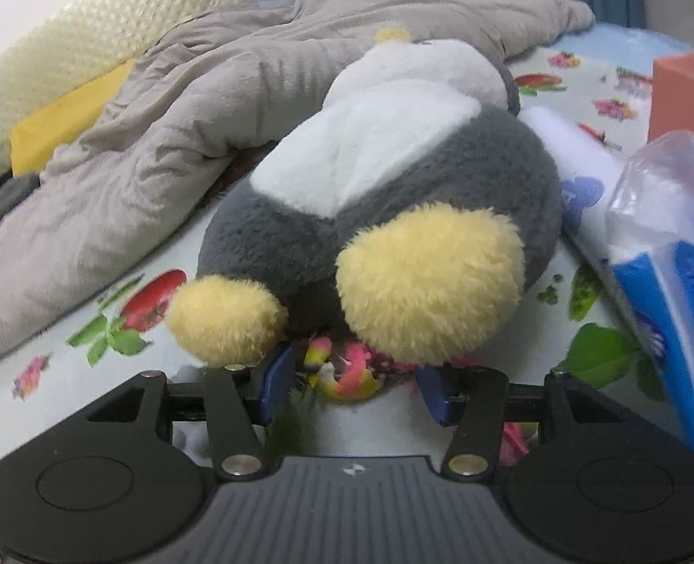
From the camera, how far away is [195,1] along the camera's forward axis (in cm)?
114.8

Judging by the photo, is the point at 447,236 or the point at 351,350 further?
the point at 351,350

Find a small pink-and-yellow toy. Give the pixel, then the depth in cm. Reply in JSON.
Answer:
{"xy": [345, 371], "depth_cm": 14.9}

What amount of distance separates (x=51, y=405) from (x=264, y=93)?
0.311 metres

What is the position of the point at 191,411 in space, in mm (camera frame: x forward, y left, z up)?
(91, 41, -34)

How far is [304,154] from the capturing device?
15.9cm

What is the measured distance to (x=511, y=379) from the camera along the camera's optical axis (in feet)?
0.527

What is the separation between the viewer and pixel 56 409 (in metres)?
0.206

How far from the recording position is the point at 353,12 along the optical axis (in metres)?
0.447

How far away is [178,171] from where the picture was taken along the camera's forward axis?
0.958ft

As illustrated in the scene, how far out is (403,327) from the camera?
0.300ft

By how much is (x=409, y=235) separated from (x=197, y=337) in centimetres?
8.7

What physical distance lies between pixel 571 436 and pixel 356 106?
15.0 cm

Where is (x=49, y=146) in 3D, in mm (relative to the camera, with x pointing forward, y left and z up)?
(934, 997, 432)

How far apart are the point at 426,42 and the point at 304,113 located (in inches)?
6.09

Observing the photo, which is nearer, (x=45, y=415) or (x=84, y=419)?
(x=84, y=419)

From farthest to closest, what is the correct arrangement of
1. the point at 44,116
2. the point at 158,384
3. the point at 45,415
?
the point at 44,116, the point at 45,415, the point at 158,384

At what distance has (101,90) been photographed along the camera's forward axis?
104.8 centimetres
